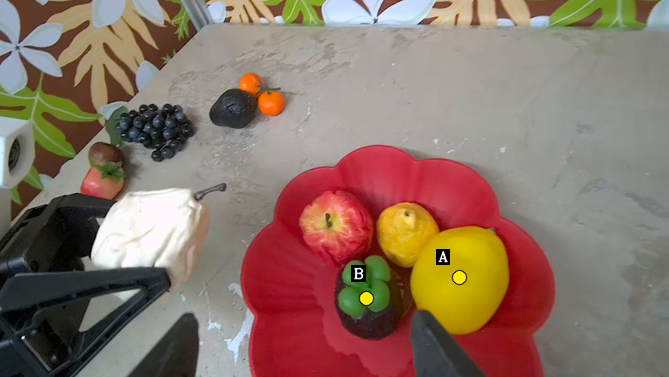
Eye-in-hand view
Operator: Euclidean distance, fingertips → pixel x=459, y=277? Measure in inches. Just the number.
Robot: 7.5
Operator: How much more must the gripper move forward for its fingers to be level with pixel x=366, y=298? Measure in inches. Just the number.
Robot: 4.5
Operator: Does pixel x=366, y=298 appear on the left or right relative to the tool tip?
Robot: right
